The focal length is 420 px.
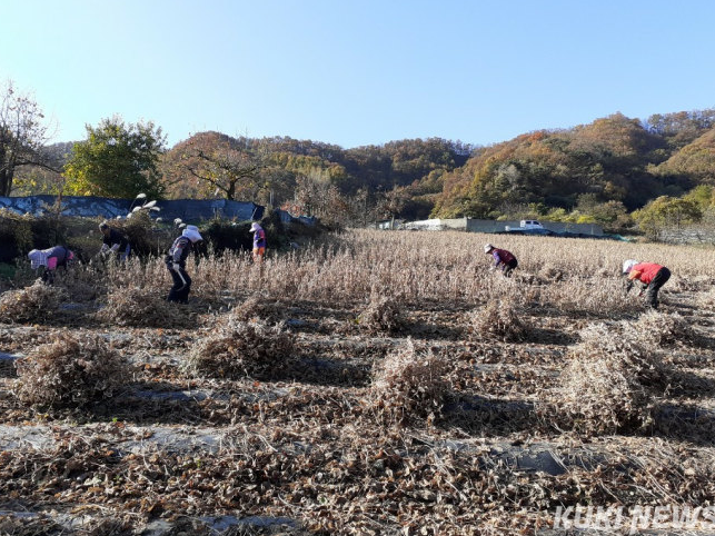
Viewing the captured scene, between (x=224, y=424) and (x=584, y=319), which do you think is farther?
(x=584, y=319)

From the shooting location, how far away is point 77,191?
691 inches

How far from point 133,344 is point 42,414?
1.79 meters

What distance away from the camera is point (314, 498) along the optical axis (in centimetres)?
272

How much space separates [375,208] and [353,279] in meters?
33.6

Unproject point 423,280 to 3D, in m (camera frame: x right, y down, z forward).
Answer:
(1.23, 0.24, 7.98)

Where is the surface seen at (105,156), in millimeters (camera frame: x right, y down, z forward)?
(-10429, -4620, 17267)

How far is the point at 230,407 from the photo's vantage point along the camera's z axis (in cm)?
377

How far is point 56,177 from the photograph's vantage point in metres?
24.1

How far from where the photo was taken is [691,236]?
30.8 meters

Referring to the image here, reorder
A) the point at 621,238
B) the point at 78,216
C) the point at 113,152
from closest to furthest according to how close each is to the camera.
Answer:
the point at 78,216, the point at 113,152, the point at 621,238

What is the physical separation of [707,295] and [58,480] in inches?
449

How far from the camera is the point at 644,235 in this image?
3768cm

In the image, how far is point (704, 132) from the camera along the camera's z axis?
69.3m

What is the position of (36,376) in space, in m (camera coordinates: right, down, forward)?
(-2.76, 0.93, 3.61)

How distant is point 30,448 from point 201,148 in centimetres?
2296

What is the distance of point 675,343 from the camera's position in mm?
5920

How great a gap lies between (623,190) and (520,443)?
60.8 meters

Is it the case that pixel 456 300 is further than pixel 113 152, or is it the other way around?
pixel 113 152

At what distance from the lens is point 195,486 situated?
2.75 m

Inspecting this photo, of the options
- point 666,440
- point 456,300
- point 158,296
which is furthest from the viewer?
point 456,300

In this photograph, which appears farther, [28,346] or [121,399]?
[28,346]

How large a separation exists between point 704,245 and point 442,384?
32912 mm
